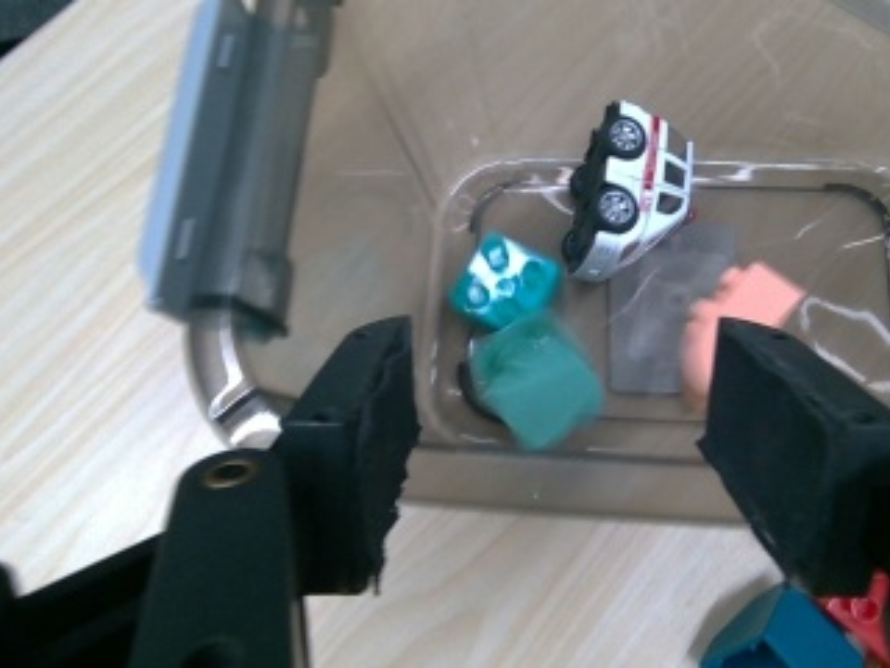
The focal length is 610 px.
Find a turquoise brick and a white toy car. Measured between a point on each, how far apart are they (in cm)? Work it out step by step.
Turquoise brick: pixel (507, 279), depth ~ 23.0 cm
White toy car: pixel (629, 190), depth ~ 20.8 cm
Difference across the image ~ 5.1 cm
Depth difference = 23.0 - 20.8 = 2.2 cm
Total distance = sqrt(difference across the image**2 + depth difference**2) = sqrt(5.1**2 + 2.2**2) = 5.6 cm
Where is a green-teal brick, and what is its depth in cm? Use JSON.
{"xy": [532, 382], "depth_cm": 21.4}
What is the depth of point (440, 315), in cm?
24.7
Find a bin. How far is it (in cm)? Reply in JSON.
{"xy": [340, 84], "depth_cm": 16.4}
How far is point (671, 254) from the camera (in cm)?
24.6
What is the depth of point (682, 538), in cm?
21.9
